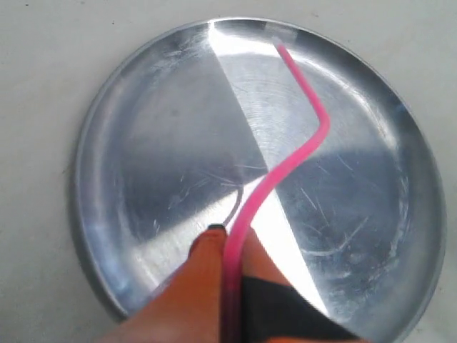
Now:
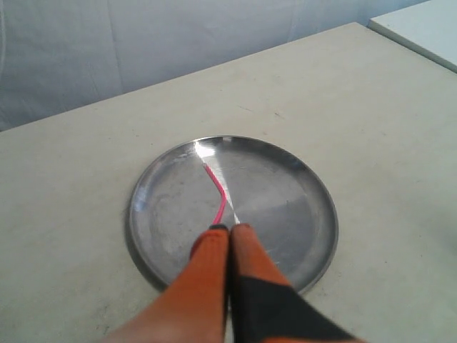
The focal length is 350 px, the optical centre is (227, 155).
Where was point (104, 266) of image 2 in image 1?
[30, 294]
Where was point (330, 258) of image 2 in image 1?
[435, 269]
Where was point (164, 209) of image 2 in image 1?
[144, 171]
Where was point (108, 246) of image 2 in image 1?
[35, 249]
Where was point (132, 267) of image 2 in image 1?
[86, 295]
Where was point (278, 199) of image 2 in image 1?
[346, 150]
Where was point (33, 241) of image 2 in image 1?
out of view
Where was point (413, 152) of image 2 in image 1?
out of view
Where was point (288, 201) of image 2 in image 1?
[362, 156]
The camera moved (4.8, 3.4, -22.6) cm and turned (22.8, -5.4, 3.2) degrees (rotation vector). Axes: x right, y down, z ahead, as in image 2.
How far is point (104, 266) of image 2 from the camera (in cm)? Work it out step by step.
Match in image 1: (30, 294)
Lens distortion: small
With the camera's turn undone = (30, 294) rotated by (-22.8, 5.4, -3.2) degrees = (35, 497)
Shift in y = 497 - 266 = 231 px
Pixels from centre = 497 - 155 = 342 px
Depth = (focal length * move down - pixels from centre * move ahead) / shift = (350 * 3.4 - 342 * (-22.6)) / 231 = (1190 - (-7729.2)) / 231 = 8919.2 / 231 = 38.6 cm
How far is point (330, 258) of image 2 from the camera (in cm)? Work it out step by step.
Match in image 1: (435, 269)
Lens distortion: small
With the camera's turn undone = (435, 269) rotated by (-22.8, 5.4, -3.2) degrees = (559, 457)
Shift in x = 559 - 330 = 229 px
Pixels from centre = 559 - 227 = 332 px
Depth = (focal length * move right - pixels from centre * move ahead) / shift = (350 * 4.8 - 332 * (-22.6)) / 229 = (1680 - (-7503.2)) / 229 = 9183.2 / 229 = 40.1 cm
